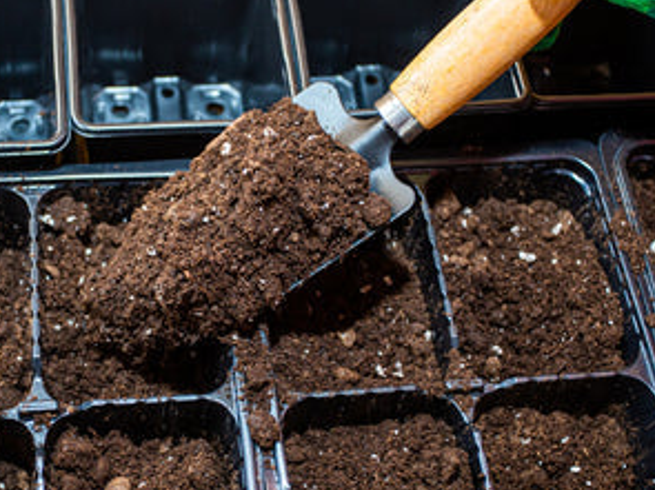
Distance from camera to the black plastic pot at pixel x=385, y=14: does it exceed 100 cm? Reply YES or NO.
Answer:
NO
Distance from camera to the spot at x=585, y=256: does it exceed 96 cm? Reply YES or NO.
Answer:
NO
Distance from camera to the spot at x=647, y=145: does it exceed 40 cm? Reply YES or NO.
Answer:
YES
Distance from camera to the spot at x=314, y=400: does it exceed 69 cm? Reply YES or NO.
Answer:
NO
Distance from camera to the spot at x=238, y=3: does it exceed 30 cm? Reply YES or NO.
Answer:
YES
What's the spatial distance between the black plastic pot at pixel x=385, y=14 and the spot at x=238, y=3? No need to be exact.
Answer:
Going straight from the black plastic pot at pixel x=385, y=14 to the spot at x=238, y=3 covers 7 cm.
